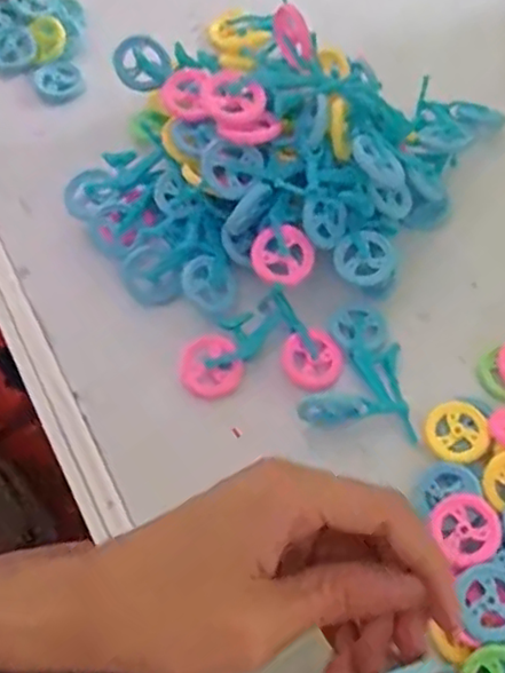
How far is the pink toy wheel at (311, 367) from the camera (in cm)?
34.4
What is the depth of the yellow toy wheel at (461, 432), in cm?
32.5
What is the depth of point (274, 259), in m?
0.339
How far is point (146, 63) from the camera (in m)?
0.383
